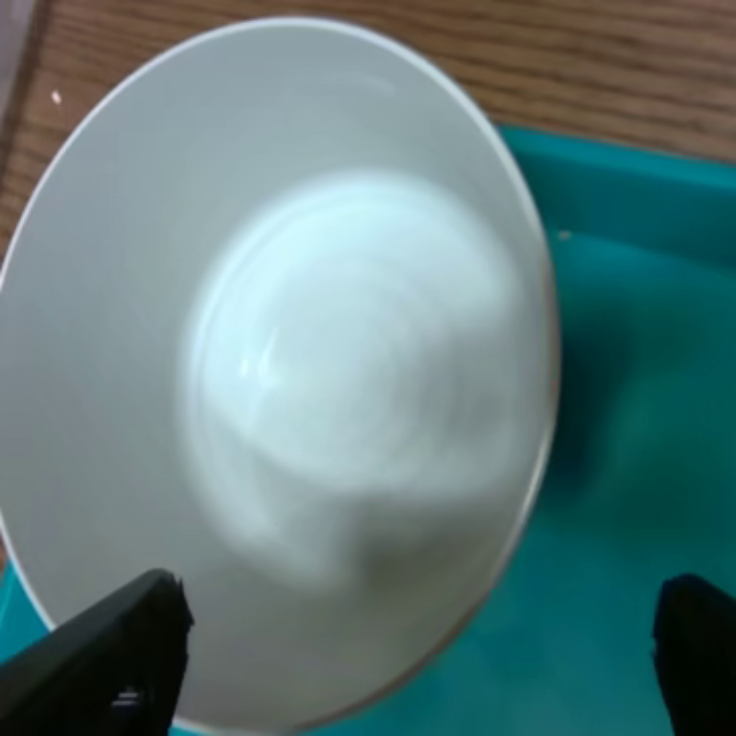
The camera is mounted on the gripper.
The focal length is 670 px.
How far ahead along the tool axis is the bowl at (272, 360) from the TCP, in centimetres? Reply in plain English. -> The bowl at (272, 360) lies ahead of the gripper tips, along the gripper axis, by 7.4 centimetres.
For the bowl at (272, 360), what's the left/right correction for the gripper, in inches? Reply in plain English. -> The left-right offset of the bowl at (272, 360) with respect to the end effector is 1.4 inches left.
